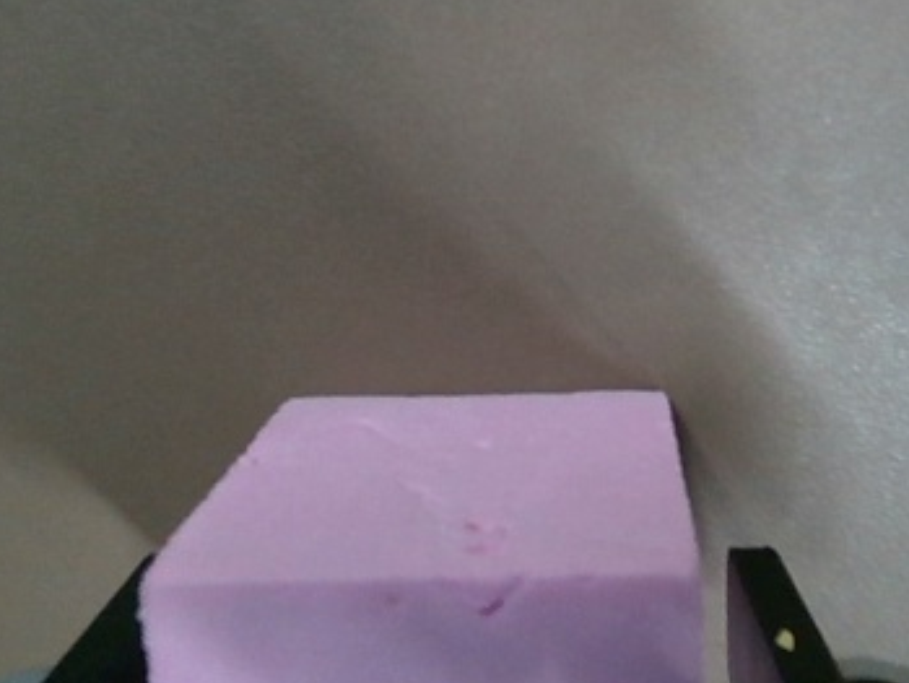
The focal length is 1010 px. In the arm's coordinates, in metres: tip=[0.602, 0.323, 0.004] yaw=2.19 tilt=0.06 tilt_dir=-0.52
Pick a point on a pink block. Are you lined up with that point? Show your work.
Pink block: at (424, 616)
Spot straight below the gripper: (468, 554)
Gap right in the image ~ 0.004 m
Gap up in the image ~ 0.026 m (as if seen from straight overhead; perspective puts the point's pixel below the landing spot)
Image right, in the arm's axes = (cos(yaw), sin(yaw)) = (cos(2.19), sin(2.19)) = (-0.580, 0.814)
Image up, in the arm's axes = (-sin(yaw), cos(yaw)) = (-0.814, -0.580)
Move = gap right * image right + gap up * image up = 0.004 * (-0.580, 0.814) + 0.026 * (-0.814, -0.580) = (-0.023, -0.012) m
Goal = tip + move = (0.602, 0.323) + (-0.023, -0.012) = (0.579, 0.311) m
Length of the move = sqrt((-0.023)**2 + (-0.012)**2) = 0.026 m
Lined up (within 0.02 m)? 0.026 >= 0.02, so no
